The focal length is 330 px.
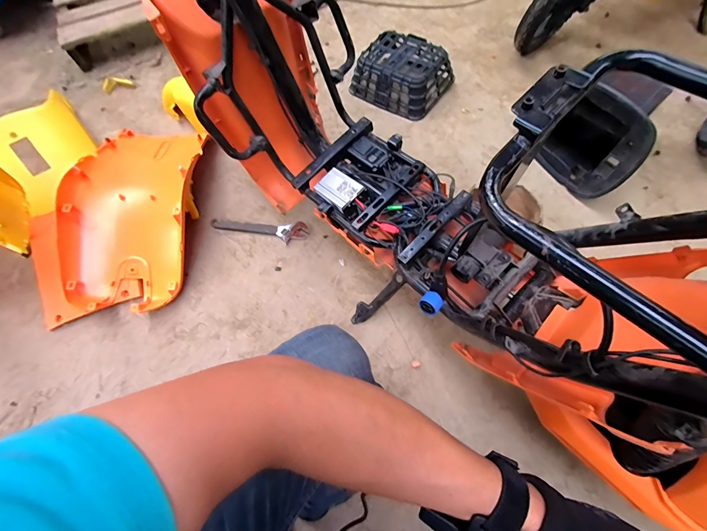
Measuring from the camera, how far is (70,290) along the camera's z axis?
797 mm

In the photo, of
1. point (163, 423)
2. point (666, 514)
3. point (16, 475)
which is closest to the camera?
point (16, 475)

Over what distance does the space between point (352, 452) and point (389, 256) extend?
51.1 centimetres

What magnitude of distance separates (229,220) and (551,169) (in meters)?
0.979

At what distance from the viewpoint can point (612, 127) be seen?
3.475 ft

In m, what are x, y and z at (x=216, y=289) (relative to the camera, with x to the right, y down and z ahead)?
(-0.363, 0.063, 0.866)

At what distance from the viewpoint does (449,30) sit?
1.342m

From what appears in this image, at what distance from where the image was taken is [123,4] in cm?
135.9

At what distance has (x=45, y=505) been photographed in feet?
0.397

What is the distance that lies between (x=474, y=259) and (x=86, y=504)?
535 millimetres

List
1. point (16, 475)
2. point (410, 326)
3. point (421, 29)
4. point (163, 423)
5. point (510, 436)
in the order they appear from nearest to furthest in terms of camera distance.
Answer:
point (16, 475)
point (163, 423)
point (510, 436)
point (410, 326)
point (421, 29)

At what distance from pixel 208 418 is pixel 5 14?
2208 millimetres

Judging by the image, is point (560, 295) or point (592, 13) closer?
point (560, 295)

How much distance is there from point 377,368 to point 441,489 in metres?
0.527

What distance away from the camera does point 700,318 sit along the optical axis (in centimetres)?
32.6

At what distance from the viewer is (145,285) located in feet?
2.814

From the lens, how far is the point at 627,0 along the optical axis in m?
1.373

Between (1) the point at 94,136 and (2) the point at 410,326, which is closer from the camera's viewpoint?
(2) the point at 410,326

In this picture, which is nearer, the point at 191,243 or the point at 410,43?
the point at 191,243

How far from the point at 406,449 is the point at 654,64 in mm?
373

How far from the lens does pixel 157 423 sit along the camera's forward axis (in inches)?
6.41

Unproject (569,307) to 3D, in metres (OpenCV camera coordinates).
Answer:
(0.353, 0.069, 0.532)

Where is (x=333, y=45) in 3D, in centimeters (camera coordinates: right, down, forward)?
(-8.2, -90.3, 134.1)
